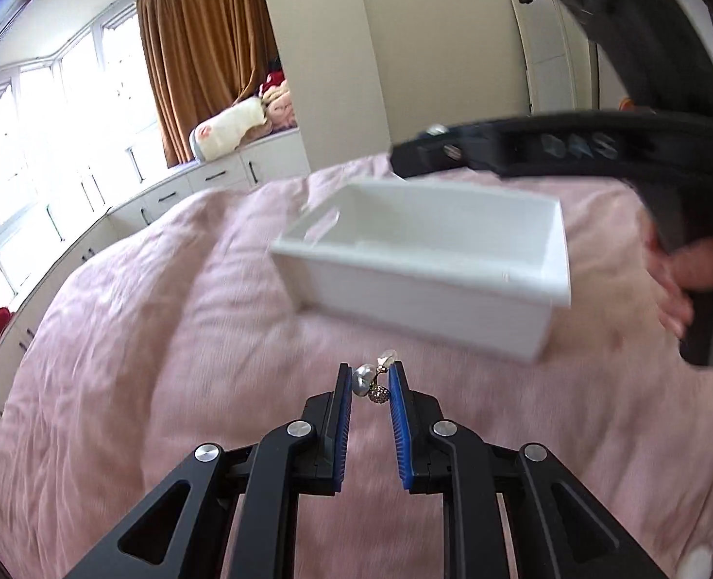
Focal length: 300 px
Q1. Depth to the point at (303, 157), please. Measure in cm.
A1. 149.3 centimeters.

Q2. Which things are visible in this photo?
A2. The photo shows a gripper holding a small shiny item, an open container, bedding, a curtain, windows, cabinets, soft items on the cabinets, another dark mechanical device and part of a hand.

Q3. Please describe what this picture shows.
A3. A two-jawed gripper holds a small shiny ornament above a bed on which an open container rests, while another dark device and part of a hand appear at the right and a windowed wall with cabinets stands in the background.

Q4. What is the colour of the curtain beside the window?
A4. The curtain is brown.

